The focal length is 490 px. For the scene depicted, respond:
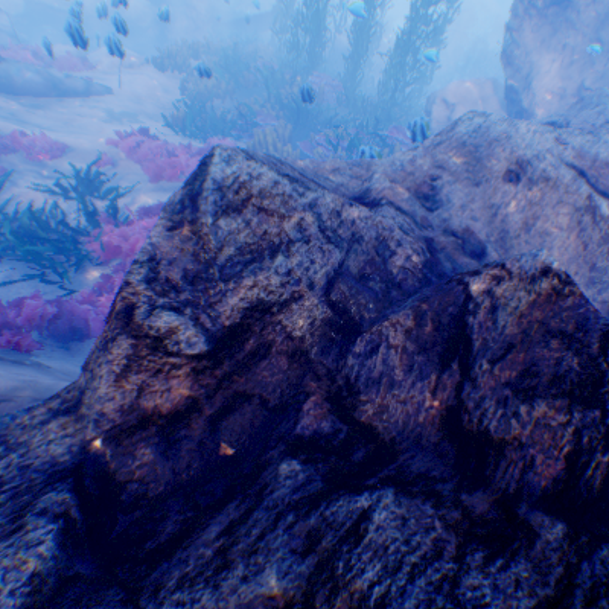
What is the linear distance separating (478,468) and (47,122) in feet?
49.1

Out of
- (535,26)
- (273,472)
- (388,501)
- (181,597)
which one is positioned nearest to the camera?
(181,597)

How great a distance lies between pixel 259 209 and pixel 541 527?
2882 mm

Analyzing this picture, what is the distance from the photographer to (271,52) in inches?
863

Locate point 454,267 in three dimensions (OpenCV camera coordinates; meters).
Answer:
(1.54, -0.38, 4.85)

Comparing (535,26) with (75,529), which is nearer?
(75,529)

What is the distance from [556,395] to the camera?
264cm

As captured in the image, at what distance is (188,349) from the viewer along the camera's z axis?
3.27m

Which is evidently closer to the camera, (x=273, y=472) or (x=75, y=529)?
(x=75, y=529)

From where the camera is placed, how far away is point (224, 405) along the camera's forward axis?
3766 mm

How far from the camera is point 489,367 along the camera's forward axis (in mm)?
3091

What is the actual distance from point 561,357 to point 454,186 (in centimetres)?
341

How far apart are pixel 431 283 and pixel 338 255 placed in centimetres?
98

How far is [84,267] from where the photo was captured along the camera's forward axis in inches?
351

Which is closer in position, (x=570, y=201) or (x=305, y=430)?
(x=305, y=430)

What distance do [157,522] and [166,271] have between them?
5.49 ft

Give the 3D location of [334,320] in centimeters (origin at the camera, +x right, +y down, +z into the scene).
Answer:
(26, 13, 398)

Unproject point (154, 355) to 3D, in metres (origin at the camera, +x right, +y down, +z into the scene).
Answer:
(-0.97, 0.34, 3.32)

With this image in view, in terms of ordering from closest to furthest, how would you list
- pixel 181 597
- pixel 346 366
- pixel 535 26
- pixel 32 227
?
1. pixel 181 597
2. pixel 346 366
3. pixel 32 227
4. pixel 535 26

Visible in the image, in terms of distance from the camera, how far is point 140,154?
12.5m

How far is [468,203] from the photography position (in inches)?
217

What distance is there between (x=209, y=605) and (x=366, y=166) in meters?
4.78

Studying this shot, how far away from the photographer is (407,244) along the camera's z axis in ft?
14.7
